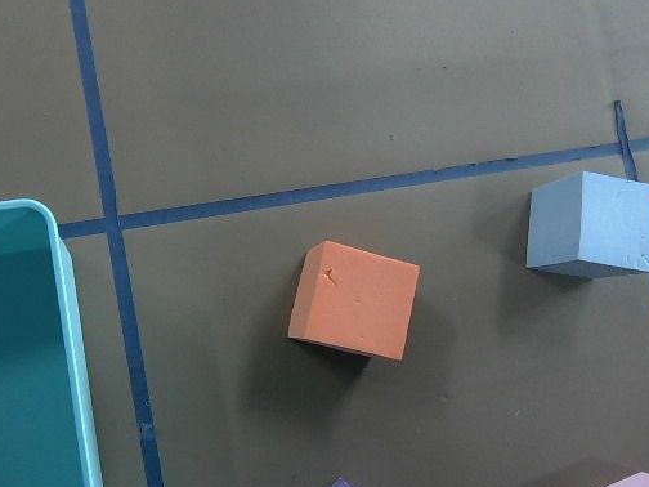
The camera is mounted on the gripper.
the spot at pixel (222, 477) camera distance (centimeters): 38.7
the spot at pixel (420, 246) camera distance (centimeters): 44.1
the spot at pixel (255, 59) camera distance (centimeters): 42.6
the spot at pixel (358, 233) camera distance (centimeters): 43.1
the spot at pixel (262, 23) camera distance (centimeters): 43.1
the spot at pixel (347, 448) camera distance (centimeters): 41.1
